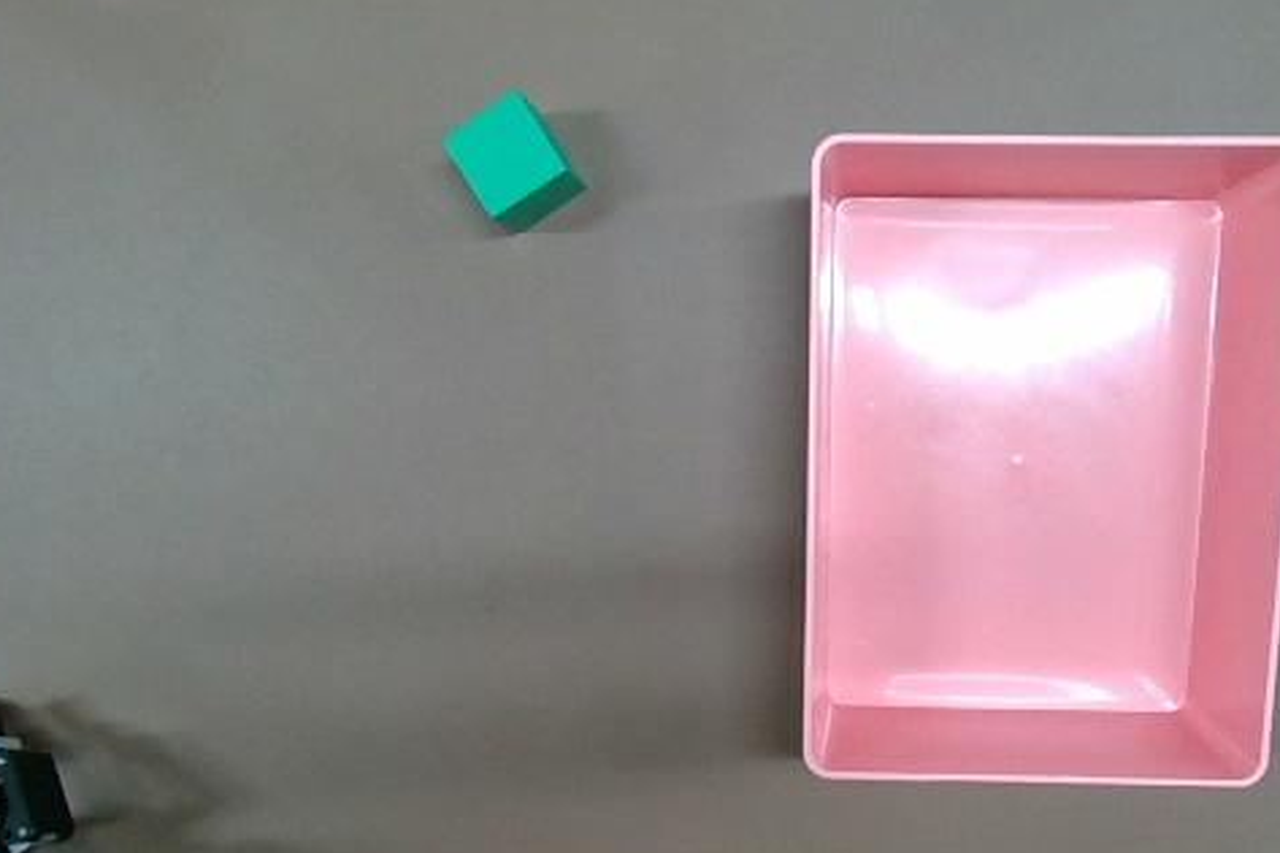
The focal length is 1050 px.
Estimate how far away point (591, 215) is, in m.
0.60
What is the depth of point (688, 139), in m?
0.59
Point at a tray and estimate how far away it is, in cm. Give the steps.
Pixel: (1275, 472)
Endpoints: (1054, 780), (1067, 139)
Apparent size = √((1067 - 1054)² + (780 - 139)²) = 641 px
Physical size ≈ 32.6 cm
Depth = focal length · physical size / apparent size = 1050 · 32.6 / 641 = 53.4 cm
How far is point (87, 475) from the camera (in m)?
0.64
